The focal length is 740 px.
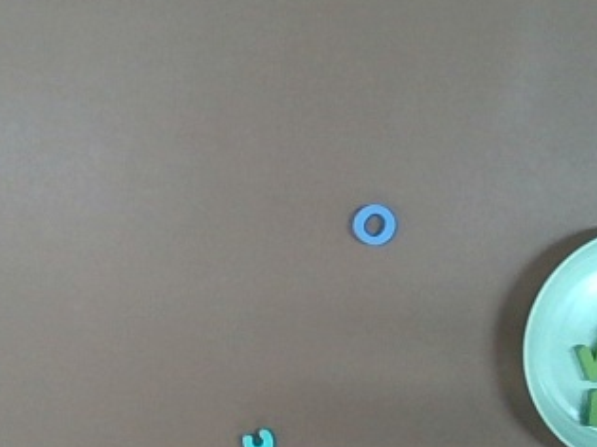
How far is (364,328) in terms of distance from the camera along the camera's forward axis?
24.19 inches

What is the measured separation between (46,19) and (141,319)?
25.6 centimetres

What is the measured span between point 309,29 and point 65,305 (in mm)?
301

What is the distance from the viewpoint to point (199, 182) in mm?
599

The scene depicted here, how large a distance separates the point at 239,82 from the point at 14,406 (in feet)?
1.073

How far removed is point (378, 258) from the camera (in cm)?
61.5

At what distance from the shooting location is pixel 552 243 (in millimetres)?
631

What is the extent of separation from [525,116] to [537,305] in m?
0.153

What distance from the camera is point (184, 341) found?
59.8 centimetres

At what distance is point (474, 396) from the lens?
0.625m

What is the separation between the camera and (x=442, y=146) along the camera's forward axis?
0.621m

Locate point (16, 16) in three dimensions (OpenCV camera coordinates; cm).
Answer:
(-22.9, -16.9, 58.2)

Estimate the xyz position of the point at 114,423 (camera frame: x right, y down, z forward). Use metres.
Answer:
(-0.153, 0.167, 0.591)

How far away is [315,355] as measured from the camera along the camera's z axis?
0.610 meters

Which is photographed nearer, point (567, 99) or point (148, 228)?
point (148, 228)

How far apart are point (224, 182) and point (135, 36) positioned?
0.138 meters

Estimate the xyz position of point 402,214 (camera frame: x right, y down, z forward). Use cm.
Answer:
(8.3, -0.6, 61.7)

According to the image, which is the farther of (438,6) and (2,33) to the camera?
(438,6)

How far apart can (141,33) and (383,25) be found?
0.642ft

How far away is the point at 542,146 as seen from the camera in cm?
63.0
